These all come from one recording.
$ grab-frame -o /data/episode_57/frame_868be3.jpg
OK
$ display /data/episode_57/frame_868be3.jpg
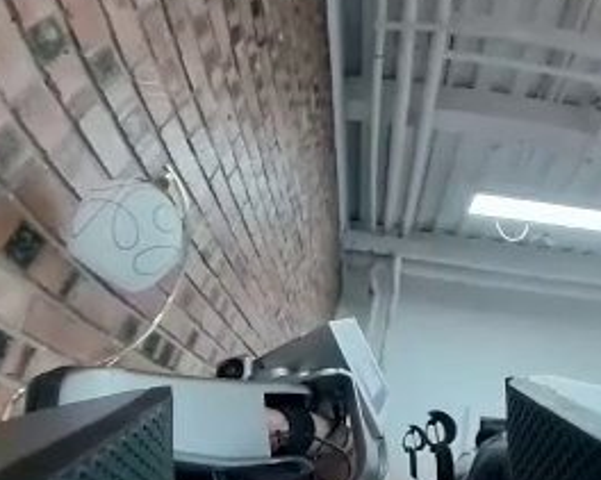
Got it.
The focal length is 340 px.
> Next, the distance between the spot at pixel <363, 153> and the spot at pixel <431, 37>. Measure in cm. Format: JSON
{"result_cm": 115}
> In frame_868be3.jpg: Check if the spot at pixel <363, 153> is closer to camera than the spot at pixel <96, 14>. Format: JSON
{"result": false}
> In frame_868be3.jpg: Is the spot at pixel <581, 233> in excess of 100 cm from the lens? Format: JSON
{"result": true}
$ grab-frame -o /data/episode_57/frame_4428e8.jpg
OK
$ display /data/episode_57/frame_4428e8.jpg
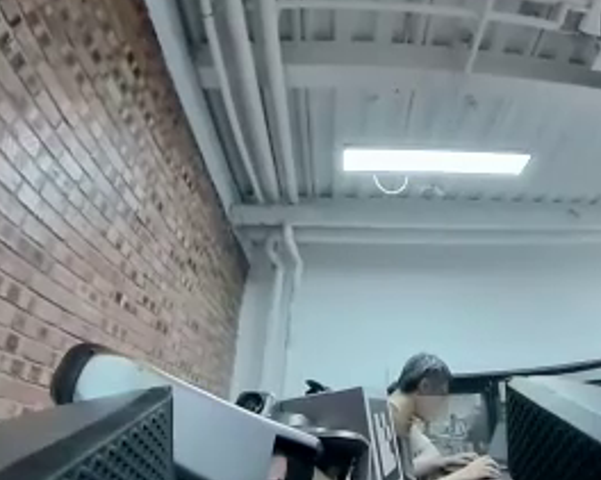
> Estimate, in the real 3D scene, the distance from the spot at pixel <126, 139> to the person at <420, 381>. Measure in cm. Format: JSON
{"result_cm": 158}
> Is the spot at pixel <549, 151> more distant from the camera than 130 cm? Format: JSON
{"result": true}
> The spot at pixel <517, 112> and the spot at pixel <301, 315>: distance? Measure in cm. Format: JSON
{"result_cm": 239}
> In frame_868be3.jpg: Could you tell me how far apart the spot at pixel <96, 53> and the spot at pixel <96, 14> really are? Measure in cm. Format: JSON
{"result_cm": 5}
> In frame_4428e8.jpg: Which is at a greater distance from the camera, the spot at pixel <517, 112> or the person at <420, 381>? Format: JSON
{"result": "spot at pixel <517, 112>"}
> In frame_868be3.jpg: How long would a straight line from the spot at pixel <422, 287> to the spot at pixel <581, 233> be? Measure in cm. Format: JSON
{"result_cm": 158}
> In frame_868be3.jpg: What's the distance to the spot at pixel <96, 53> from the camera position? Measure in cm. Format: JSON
{"result_cm": 39}
